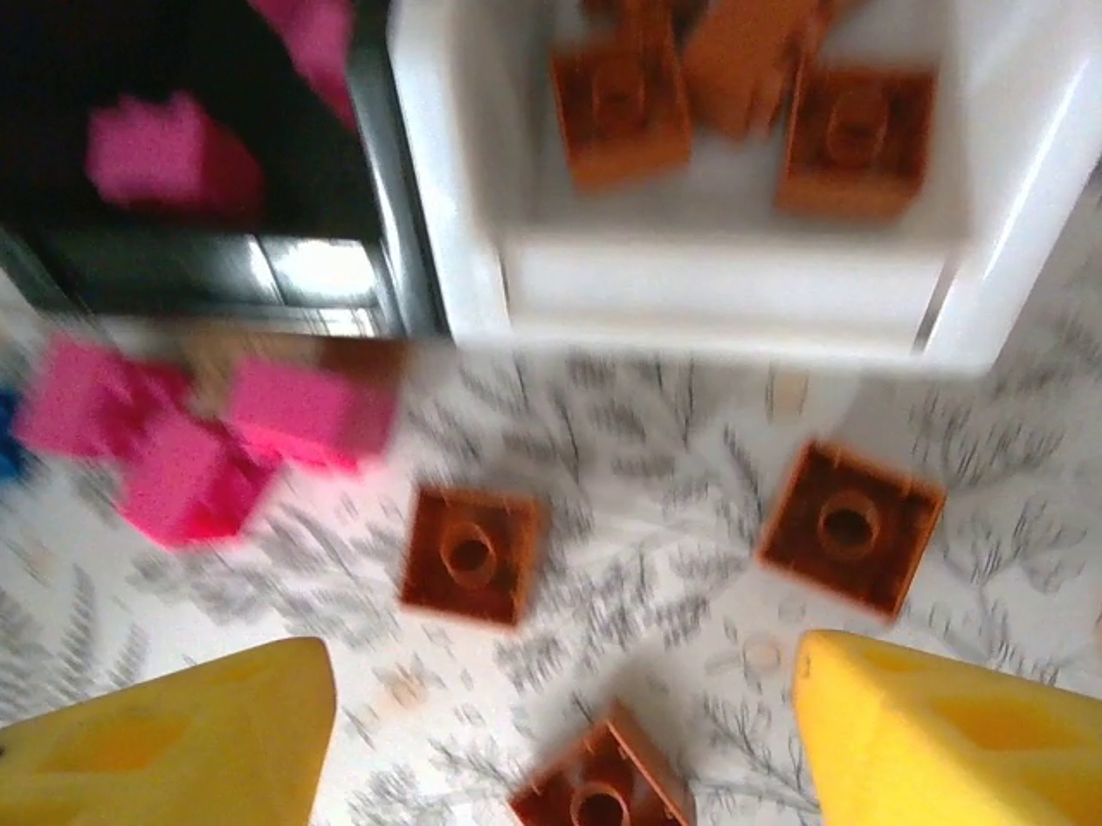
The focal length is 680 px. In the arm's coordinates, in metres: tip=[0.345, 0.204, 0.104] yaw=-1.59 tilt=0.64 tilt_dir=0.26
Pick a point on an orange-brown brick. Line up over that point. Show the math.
Orange-brown brick: at (596, 790)
Spot straight below the gripper: (625, 602)
Offset right in the picture ≈ -0.005 m
Offset up in the picture ≈ -0.040 m
Picture right, in the arm's axes = (cos(yaw), sin(yaw)) = (cos(-1.59), sin(-1.59)) = (-0.019, -1.000)
Picture up, in the arm's axes = (-sin(yaw), cos(yaw)) = (1.000, -0.019)
Move = offset right · picture right + offset up · picture up = -0.005 · (-0.019, -1.000) + (-0.040) · (1.000, -0.019) = (-0.040, 0.006) m
Goal = tip + move = (0.345, 0.204) + (-0.040, 0.006) = (0.305, 0.210) m
Length of the move = √((-0.040)² + 0.006²) = 0.040 m
Lined up before moving (within 0.02 m)? 0.040 ≥ 0.02, so no
